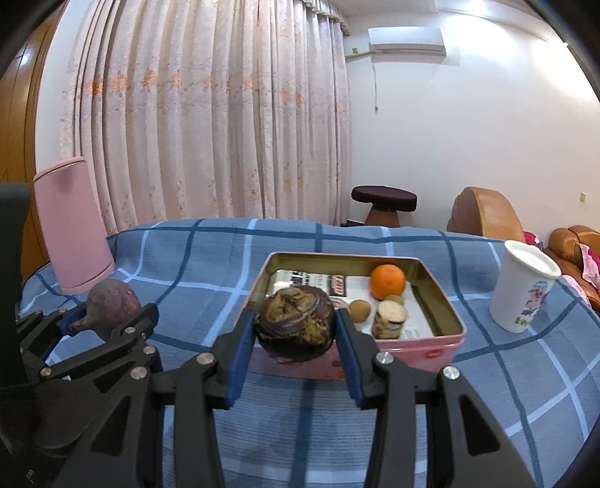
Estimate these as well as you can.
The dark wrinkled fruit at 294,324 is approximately 0.038 meters in width.
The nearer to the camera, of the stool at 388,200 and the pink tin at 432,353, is the pink tin.
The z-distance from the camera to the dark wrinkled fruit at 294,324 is 0.101 meters.
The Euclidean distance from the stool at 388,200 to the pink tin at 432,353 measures 1.865 meters.
